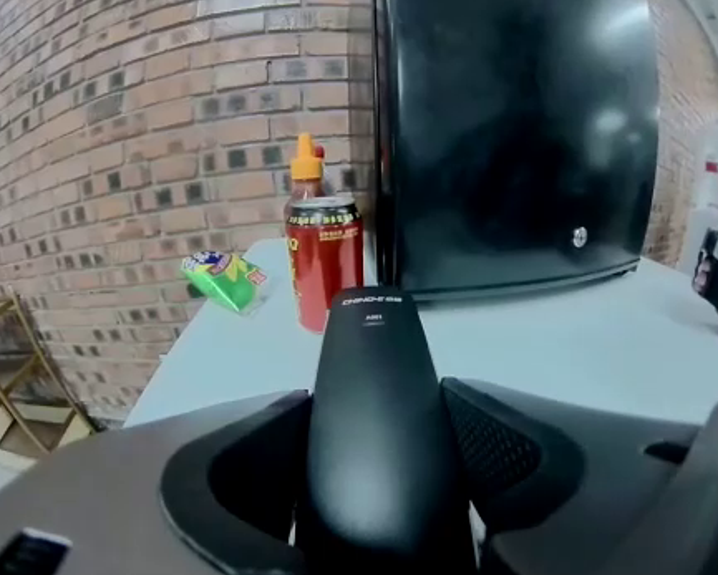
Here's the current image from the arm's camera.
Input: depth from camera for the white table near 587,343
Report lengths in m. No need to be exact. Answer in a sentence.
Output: Seen from the camera, the white table near 587,343 lies at a depth of 0.18 m.
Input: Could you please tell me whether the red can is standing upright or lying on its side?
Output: The red can is standing upright.
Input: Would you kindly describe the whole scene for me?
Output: A gripper holds a black handset in front of a white table. On the table are a red can, a bottle with an orange cap behind it, a green packet and a large, glossy black cabinet-like object. A brick wall is in the background.
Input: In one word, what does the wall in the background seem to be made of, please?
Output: Brick
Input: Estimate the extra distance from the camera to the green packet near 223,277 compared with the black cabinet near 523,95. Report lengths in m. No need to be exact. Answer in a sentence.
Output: The distance from the camera to the green packet near 223,277 exceeds that to the black cabinet near 523,95 by 0.12 m.
